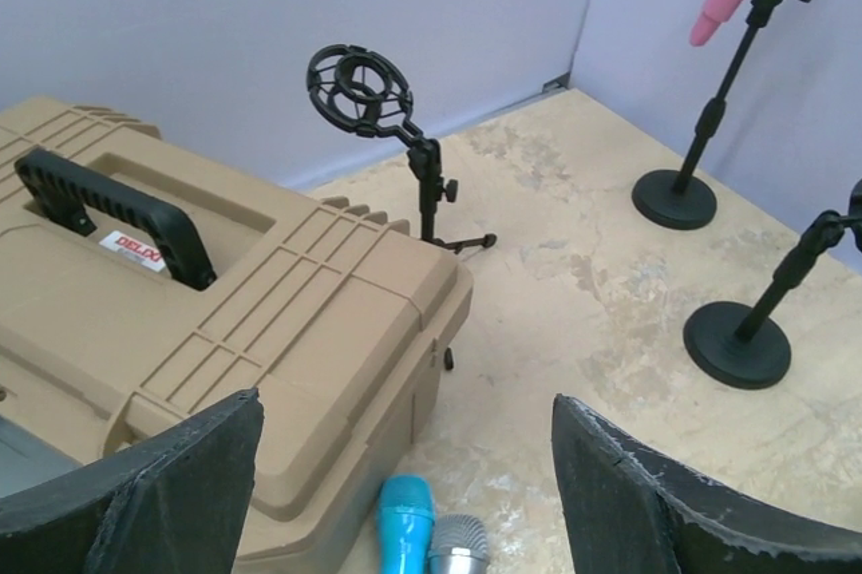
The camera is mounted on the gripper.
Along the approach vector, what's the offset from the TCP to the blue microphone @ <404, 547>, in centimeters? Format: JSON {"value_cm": 7.7}
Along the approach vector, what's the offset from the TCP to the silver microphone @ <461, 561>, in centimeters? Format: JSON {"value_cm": 6.6}
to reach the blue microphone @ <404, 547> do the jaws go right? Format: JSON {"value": false}
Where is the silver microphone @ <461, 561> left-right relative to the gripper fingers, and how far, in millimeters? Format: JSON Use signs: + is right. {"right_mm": 25}
